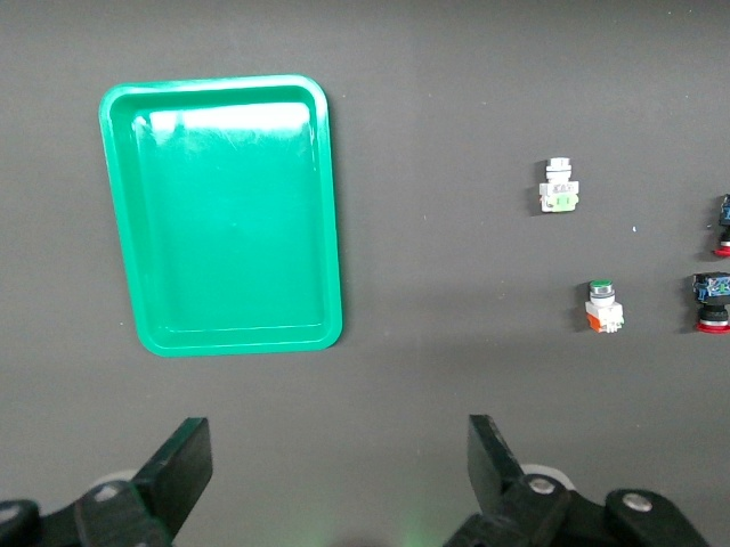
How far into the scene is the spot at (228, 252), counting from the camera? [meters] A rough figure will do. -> 0.57 m, roughly.
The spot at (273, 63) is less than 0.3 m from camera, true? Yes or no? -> No.
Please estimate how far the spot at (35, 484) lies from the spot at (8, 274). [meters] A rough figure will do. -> They're about 0.32 m apart.
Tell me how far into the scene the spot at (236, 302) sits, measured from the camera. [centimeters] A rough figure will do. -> It's 58 cm away.
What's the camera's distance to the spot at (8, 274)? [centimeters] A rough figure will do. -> About 58 cm.
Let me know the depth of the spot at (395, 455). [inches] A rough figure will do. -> Close to 25 in.
